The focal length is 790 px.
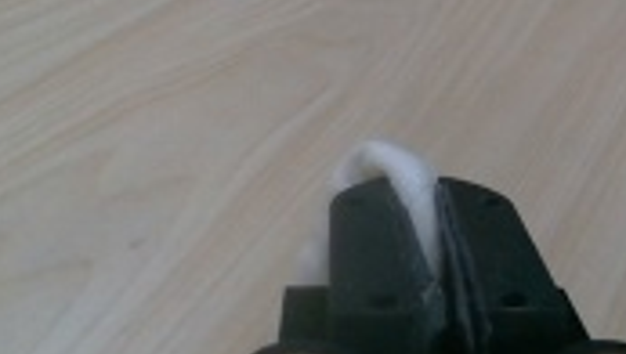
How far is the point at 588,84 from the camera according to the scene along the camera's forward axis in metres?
0.338

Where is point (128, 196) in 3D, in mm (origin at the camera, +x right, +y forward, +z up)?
(-51, 222, -6)

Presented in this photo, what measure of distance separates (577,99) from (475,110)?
0.058 m

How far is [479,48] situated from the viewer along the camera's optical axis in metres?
0.325

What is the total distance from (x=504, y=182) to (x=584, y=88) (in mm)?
83

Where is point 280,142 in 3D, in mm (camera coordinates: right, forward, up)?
(-10, 255, 11)

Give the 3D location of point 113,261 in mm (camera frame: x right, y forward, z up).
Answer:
(-52, 209, -23)

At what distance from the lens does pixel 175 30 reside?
0.877ft

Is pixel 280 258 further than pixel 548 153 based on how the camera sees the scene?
No

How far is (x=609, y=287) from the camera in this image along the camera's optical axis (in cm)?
26.9

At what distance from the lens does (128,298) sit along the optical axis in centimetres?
20.4

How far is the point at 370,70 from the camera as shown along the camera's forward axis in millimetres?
291

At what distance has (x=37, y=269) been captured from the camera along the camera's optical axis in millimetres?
200

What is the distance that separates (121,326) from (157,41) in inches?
4.07

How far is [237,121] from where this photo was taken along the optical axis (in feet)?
0.832

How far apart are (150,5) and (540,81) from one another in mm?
162

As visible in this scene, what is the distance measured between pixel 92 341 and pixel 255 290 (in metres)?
0.046

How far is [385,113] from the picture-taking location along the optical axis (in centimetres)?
28.1

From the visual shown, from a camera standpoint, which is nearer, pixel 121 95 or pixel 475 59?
pixel 121 95
